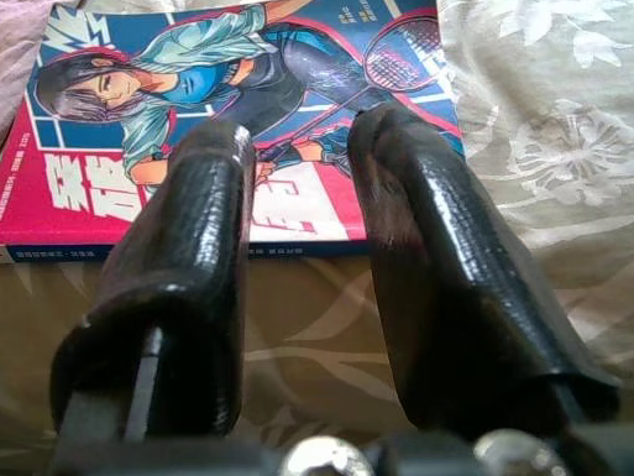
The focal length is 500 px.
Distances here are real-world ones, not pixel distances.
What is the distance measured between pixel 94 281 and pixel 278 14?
0.165m

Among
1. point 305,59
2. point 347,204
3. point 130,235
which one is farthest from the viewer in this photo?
point 305,59

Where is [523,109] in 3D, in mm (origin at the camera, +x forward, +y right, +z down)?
(248, 103, -65)

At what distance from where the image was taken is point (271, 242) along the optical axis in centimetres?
19.6

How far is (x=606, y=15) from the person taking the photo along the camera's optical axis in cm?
27.8

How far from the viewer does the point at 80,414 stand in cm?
6.5

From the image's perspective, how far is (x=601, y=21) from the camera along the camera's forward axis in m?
0.276

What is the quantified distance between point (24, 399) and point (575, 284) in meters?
0.243

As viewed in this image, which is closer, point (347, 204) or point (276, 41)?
point (347, 204)

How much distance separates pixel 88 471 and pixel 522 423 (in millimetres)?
56

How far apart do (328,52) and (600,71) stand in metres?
0.143

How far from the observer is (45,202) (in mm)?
205

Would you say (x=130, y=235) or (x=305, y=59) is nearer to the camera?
(x=130, y=235)

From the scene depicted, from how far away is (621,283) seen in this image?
212 millimetres

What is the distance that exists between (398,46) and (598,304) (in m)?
0.149

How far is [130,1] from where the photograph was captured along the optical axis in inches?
11.31

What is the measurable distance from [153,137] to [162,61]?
52 millimetres

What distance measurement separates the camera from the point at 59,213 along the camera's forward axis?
0.663 ft

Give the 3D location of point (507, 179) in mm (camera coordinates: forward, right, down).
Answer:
(227, 87, -27)

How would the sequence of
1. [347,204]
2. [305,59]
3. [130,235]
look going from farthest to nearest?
[305,59]
[347,204]
[130,235]

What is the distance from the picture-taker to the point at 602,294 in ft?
0.697

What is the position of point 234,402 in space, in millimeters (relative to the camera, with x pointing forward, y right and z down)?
(84, -14, 28)
